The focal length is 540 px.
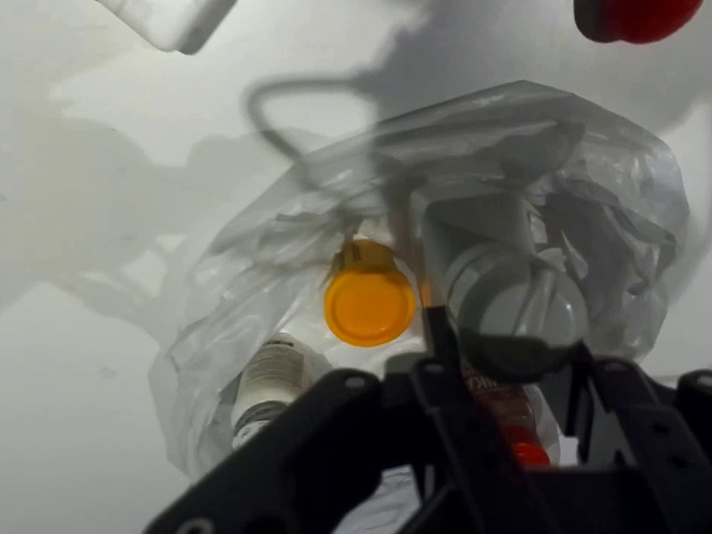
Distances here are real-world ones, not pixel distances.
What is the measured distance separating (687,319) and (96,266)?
0.402m

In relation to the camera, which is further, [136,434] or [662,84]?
[136,434]

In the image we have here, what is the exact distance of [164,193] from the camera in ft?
1.060

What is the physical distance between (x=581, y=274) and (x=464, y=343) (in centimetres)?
22.2

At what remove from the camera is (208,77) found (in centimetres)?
29.7

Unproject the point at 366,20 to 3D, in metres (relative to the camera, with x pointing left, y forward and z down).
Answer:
(-0.006, 0.287, -0.130)

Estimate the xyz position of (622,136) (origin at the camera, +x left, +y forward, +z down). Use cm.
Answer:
(-15.7, 31.1, -7.7)

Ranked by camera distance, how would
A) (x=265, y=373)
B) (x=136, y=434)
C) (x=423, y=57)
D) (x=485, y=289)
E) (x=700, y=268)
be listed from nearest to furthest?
(x=485, y=289), (x=423, y=57), (x=265, y=373), (x=700, y=268), (x=136, y=434)

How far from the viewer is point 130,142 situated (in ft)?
1.015

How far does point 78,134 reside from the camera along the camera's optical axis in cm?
30.6

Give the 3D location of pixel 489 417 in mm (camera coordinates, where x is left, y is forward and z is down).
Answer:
(-25, 100, 28)

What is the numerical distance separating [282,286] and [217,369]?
2.20 inches

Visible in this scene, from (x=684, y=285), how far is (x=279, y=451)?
366mm

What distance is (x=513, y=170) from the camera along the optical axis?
287mm

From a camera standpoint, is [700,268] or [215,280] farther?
[700,268]

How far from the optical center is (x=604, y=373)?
12.1 cm

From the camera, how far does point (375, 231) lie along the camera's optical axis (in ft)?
1.094

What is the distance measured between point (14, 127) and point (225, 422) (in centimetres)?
21.4

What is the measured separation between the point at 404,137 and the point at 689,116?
177 millimetres

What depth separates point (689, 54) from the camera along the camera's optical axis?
300 mm

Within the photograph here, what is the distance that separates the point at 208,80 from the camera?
0.975ft

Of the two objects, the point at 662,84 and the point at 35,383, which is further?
the point at 35,383

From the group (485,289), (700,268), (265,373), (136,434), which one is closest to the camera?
(485,289)
